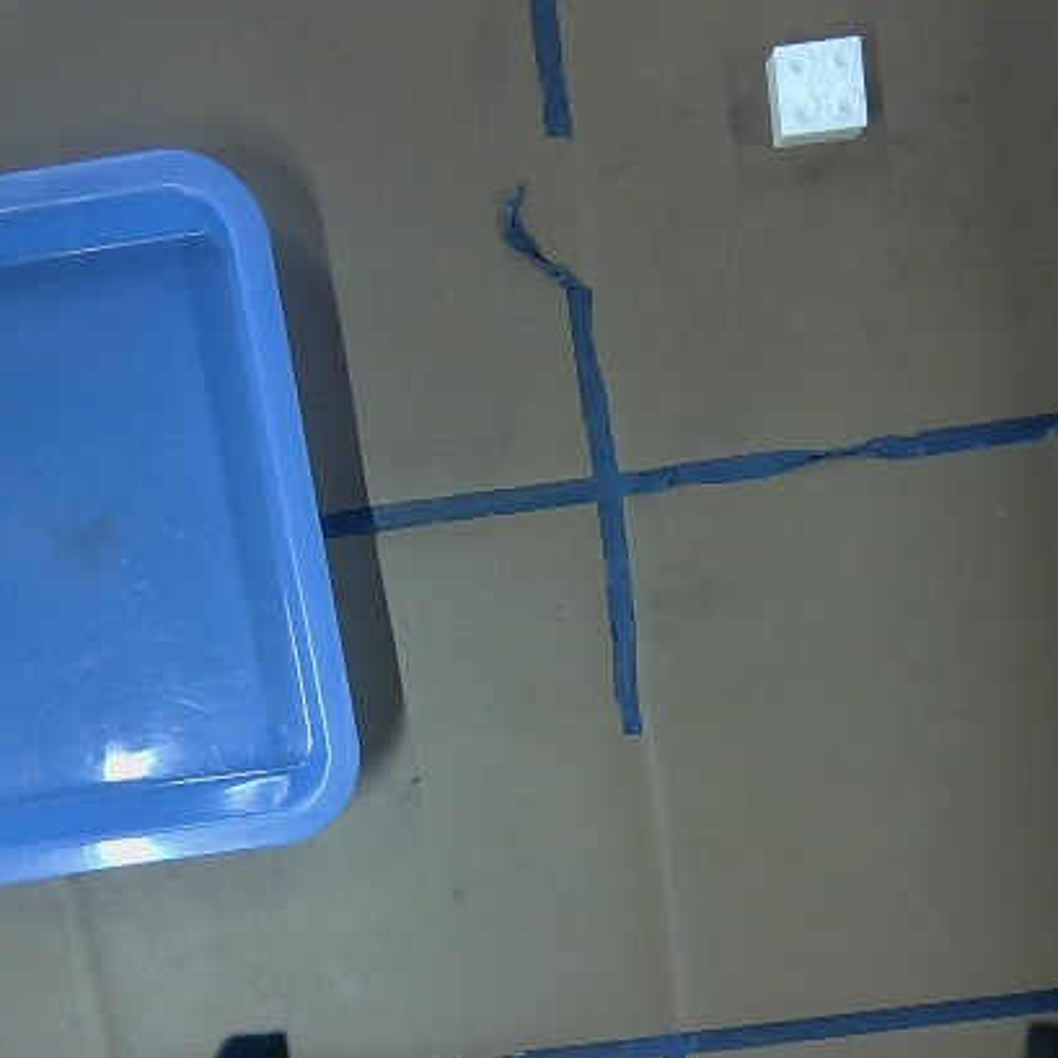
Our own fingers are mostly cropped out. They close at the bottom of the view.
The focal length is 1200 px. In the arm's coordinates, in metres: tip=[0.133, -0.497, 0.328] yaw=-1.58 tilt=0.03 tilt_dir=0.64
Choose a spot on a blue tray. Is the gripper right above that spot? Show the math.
Blue tray: pixel (34, 627)
Where the gripper would land: (610, 693)
Error right in the image ≈ -0.235 m
Error up in the image ≈ 0.034 m
Image right, in the arm's axes = (cos(yaw), sin(yaw)) = (cos(-1.58), sin(-1.58)) = (-0.009, -1.000)
Image up, in the arm's axes = (-sin(yaw), cos(yaw)) = (1.000, -0.009)
Move = error right * image right + error up * image up = -0.235 * (-0.009, -1.000) + 0.034 * (1.000, -0.009) = (0.036, 0.235) m
Goal = tip + move = (0.133, -0.497) + (0.036, 0.235) = (0.169, -0.262) m
Distance to move = sqrt(0.036^2 + 0.235^2) = 0.238 m
Lined up (within 0.02 m)? 0.238 >= 0.02, so no
